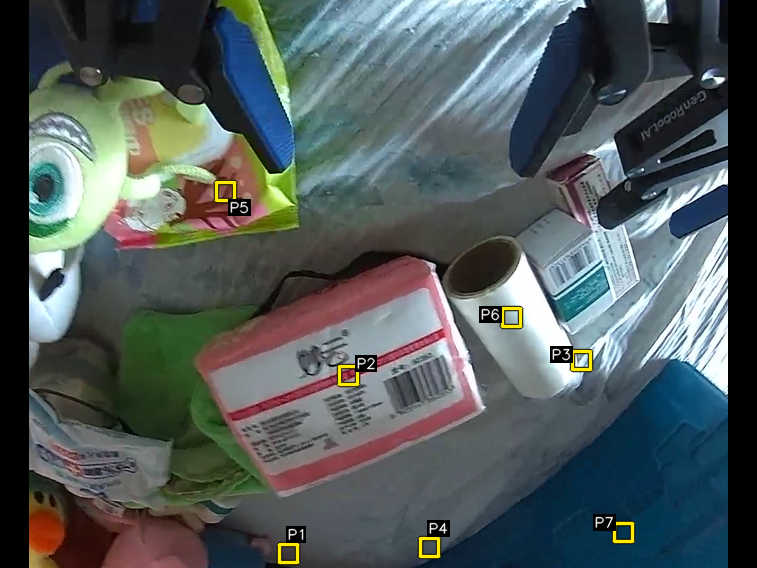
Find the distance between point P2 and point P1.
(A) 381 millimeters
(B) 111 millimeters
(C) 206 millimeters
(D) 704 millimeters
(A) 381 millimeters
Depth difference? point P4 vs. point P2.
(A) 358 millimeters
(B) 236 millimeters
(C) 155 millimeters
(B) 236 millimeters
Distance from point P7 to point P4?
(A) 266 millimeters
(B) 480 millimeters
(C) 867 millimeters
(A) 266 millimeters
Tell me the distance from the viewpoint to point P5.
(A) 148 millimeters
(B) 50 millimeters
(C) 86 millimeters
(A) 148 millimeters
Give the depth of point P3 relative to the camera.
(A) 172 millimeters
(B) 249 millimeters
(B) 249 millimeters
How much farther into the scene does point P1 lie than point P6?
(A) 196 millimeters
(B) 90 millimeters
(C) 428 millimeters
(A) 196 millimeters
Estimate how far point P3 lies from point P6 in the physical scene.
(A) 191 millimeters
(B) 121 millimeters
(B) 121 millimeters
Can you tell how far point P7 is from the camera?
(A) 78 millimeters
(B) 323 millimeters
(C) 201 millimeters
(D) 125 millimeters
(C) 201 millimeters
